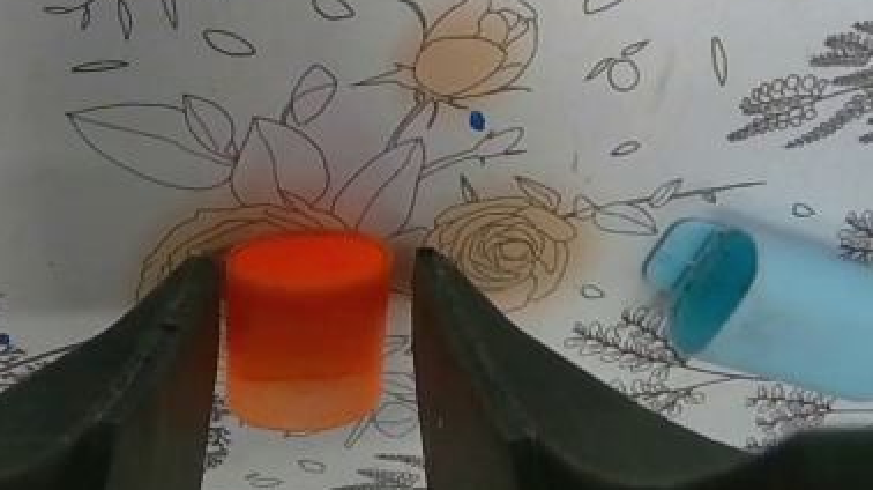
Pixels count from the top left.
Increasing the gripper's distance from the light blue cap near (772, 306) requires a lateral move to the left.
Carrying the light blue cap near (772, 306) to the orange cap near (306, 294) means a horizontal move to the left in the frame.
